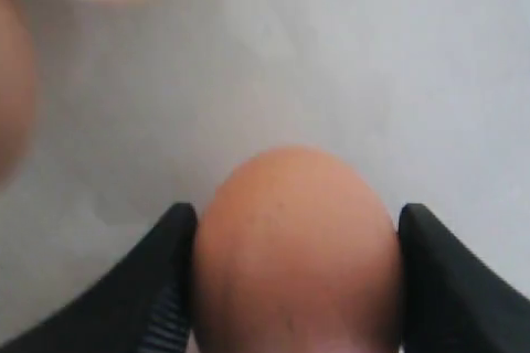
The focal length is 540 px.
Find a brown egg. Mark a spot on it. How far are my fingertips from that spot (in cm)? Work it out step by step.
Where the fingertips would meet: pixel (299, 243), depth: about 12.0 cm
Brown egg: pixel (297, 292), depth: about 9.7 cm
Forward = object depth - fingertip depth = 9.7 - 12.0 = -2.3 cm
Right of the fingertips: about 0.0 cm
Down from the fingertips: about 0.2 cm
Distance = sqrt(forward^2 + right^2 + down^2) = sqrt((-2.3)^2 + 0.0^2 + 0.2^2) = 2.3 cm
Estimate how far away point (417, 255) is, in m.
0.102
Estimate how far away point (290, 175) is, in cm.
10.6
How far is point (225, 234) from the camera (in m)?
0.101
